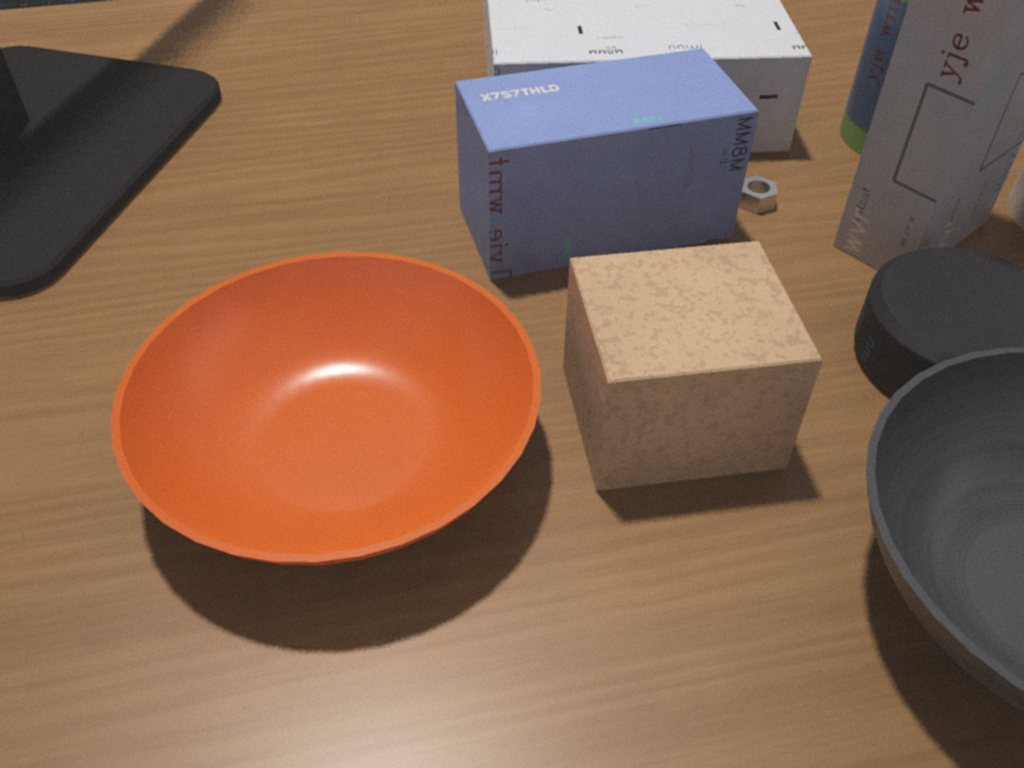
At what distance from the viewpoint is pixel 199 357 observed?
40.4 centimetres

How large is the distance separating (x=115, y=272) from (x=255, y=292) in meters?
0.108

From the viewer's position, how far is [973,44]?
39.3 centimetres

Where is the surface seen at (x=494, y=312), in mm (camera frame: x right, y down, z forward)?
(-7, -30, 404)

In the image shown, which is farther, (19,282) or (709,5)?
(709,5)

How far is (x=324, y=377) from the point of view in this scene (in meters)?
0.424

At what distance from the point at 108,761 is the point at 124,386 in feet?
0.450

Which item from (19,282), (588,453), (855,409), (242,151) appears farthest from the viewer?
(242,151)

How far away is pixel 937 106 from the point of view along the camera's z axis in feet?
1.372

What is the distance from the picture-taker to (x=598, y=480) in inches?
14.98

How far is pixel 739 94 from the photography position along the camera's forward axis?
0.459 metres

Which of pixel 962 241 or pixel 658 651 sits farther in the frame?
pixel 962 241

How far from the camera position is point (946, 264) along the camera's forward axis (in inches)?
17.06

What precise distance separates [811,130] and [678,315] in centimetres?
27.6

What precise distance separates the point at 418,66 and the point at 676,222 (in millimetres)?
243

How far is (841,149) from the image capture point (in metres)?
0.563

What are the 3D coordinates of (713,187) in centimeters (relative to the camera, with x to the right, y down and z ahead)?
(10.1, -9.8, 47.5)
